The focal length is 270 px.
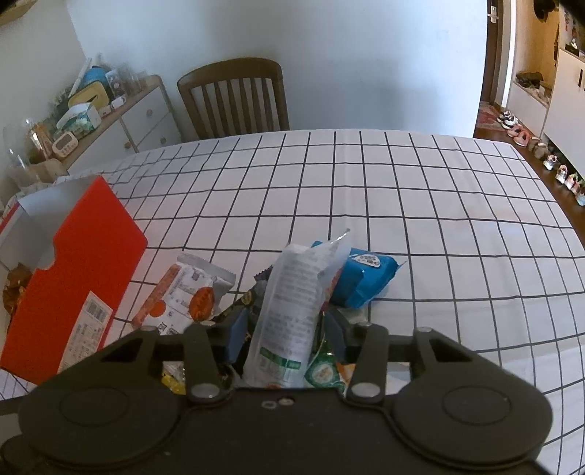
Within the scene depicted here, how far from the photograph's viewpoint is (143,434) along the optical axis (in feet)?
0.125

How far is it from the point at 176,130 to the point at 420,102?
99.9 cm

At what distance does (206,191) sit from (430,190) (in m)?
0.274

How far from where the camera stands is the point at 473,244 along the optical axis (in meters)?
0.222

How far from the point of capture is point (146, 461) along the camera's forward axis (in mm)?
33

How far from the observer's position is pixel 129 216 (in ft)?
0.853

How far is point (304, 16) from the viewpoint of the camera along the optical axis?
65.6 centimetres

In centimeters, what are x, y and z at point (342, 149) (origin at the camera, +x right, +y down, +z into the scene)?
(7.4, -13.4, 34.5)

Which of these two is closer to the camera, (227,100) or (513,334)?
(513,334)

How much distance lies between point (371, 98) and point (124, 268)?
3.208 feet

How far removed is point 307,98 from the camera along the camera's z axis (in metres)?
0.912

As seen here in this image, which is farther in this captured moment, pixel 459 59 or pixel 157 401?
pixel 459 59

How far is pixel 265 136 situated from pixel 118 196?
0.847 ft

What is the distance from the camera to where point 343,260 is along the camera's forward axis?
0.539 feet

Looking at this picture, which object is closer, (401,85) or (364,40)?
(364,40)

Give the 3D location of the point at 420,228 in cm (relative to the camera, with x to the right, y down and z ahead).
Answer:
(13.1, -2.0, 24.5)

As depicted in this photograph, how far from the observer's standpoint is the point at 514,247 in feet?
0.685

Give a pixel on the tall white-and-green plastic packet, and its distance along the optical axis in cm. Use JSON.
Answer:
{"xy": [289, 311], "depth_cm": 14.6}
